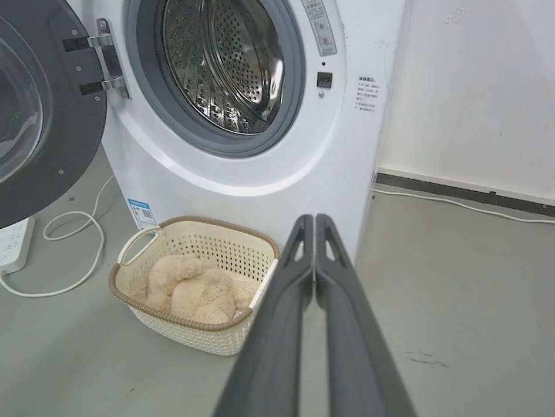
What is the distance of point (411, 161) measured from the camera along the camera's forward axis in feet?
3.17

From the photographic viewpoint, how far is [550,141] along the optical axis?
0.76 m

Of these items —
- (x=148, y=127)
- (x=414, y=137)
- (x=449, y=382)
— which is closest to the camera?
(x=449, y=382)

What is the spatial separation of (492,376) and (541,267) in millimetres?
398

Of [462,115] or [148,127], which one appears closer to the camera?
[148,127]

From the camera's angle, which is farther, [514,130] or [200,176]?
[514,130]

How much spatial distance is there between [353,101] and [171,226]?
1.612 feet

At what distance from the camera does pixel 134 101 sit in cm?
60.6

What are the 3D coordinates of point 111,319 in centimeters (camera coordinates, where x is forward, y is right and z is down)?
(66.9, -36.3, 24.2)

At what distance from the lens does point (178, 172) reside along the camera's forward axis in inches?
25.75

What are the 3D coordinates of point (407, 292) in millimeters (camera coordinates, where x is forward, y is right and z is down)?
(688, 320, 207)

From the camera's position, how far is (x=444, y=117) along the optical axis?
845 mm

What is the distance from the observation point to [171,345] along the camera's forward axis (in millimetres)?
613

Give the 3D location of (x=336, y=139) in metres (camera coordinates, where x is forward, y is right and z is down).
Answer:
(0.452, 0.094, -0.110)

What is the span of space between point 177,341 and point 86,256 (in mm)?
418

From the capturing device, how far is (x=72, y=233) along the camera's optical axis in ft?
2.98

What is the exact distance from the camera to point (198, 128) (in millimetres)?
613

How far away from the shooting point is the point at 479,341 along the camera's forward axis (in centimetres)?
57.6

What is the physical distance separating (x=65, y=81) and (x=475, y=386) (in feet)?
3.03

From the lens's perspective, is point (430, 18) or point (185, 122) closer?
point (185, 122)

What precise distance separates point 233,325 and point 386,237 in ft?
1.79

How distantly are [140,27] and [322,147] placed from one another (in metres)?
0.38

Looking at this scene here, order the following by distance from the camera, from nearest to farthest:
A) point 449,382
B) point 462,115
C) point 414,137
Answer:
1. point 449,382
2. point 462,115
3. point 414,137
